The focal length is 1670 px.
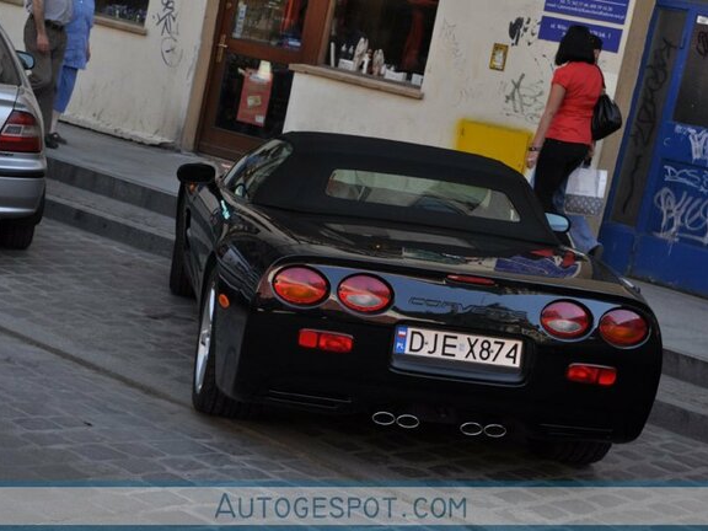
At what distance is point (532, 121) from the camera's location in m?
13.7

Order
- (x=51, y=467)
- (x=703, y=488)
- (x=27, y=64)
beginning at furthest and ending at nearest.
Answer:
(x=27, y=64)
(x=703, y=488)
(x=51, y=467)

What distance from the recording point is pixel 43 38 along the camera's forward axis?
14.3 m

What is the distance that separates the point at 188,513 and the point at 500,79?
8.62 m

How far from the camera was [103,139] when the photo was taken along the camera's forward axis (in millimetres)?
16282

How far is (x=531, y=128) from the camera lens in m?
13.7

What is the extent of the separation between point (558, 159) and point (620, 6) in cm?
218

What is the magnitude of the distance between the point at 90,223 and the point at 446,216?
214 inches

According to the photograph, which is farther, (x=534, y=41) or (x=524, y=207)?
(x=534, y=41)

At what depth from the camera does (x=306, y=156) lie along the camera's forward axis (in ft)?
25.4

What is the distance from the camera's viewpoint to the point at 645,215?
1290 cm

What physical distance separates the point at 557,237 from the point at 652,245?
17.1 ft

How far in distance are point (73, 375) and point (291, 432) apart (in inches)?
45.8

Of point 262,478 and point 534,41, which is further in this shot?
point 534,41

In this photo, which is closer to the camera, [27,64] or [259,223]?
[259,223]

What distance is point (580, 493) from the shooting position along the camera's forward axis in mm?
7049

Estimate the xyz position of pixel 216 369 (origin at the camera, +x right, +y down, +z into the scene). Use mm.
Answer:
(-570, 432, 6969)

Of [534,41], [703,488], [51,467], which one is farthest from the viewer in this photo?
[534,41]

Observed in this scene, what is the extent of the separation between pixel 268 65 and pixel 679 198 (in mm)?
4947

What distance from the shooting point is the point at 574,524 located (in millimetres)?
6498

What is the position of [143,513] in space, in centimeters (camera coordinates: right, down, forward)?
(-73, 85, 577)

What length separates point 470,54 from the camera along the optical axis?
1416 cm

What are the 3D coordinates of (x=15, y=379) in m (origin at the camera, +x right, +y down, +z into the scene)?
(-1.52, 0.51, 7.51)
